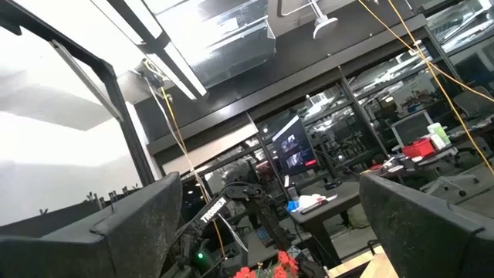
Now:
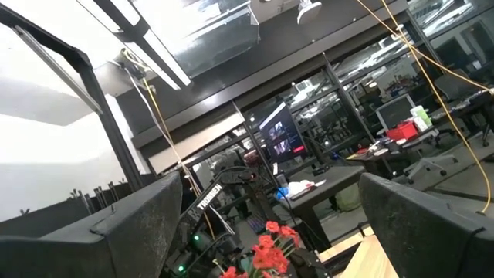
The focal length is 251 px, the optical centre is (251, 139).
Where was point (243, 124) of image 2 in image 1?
[256, 135]
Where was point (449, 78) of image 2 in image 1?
[469, 95]
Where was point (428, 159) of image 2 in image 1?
[446, 178]
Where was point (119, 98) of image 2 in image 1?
[137, 105]
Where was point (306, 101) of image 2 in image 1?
[320, 114]
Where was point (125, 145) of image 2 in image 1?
[142, 151]
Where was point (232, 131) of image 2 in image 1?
[245, 142]
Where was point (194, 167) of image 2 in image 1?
[206, 175]
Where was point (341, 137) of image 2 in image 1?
[355, 152]
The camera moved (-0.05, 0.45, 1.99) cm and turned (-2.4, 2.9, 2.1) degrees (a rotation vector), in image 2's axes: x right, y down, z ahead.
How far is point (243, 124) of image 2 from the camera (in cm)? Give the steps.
Same point in image 1: (256, 135)
Lens distortion: small
Corrected for the turn = (256, 135) rotated by (2.4, -2.9, -2.1) degrees = (243, 125)
Disparity in y = 125 - 124 = 1 px, too small to triangulate
Estimated depth ≈ 357.6 cm
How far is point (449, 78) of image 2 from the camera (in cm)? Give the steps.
Same point in image 1: (469, 95)
Lens distortion: small
Corrected for the turn = (469, 95) rotated by (2.4, -2.9, -2.1) degrees = (448, 79)
Disparity in x = 448 - 449 = -1 px, too small to triangulate
Estimated depth ≈ 335.8 cm
